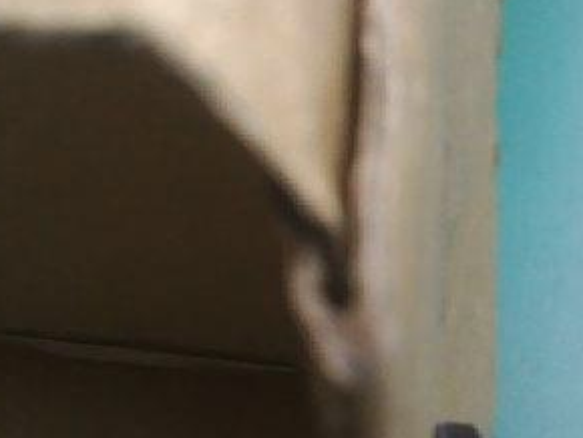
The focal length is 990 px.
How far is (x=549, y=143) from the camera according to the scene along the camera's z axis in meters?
0.295

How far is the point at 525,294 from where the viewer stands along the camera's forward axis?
0.871 feet

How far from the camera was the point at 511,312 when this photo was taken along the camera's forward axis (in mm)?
263

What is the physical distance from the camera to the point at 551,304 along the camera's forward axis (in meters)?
0.262

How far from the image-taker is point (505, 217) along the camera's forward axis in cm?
28.2

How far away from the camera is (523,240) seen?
27.6 centimetres

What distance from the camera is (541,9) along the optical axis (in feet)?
1.081

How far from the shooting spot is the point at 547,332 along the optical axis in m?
0.257
